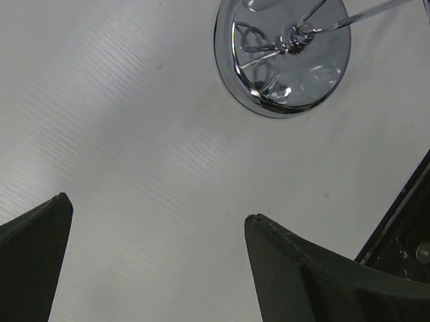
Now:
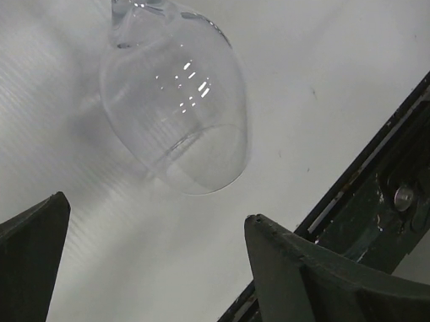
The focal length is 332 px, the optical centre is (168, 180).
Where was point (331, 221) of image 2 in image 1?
hidden
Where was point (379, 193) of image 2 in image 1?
[402, 251]
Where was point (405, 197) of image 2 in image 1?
[426, 253]
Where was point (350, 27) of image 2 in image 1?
[349, 140]
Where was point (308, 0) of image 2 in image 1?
[311, 135]
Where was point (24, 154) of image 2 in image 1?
[134, 294]
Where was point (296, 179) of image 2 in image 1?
hidden
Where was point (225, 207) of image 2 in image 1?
hidden
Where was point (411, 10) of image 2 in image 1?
[403, 108]
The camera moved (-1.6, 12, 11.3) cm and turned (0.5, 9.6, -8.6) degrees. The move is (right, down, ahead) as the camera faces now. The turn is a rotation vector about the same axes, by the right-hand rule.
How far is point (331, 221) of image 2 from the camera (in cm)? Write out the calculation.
Match in image 1: hidden, so can't triangulate
Depth ~ 32.4 cm
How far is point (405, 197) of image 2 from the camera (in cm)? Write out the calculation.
Match in image 1: (426, 253)
Lens distortion: small
Without the rotation = (426, 253) rotated by (-0.5, -9.6, 8.6) degrees = (335, 279)
Parallax in y = 279 - 197 = 82 px
Pixels from centre = 279 - 180 = 99 px
Depth = (focal length * move down - pixels from centre * move ahead) / parallax = (332 * 12 - 99 * 11.3) / 82 = (3984 - 1118.7) / 82 = 2865.3 / 82 = 34.9 cm
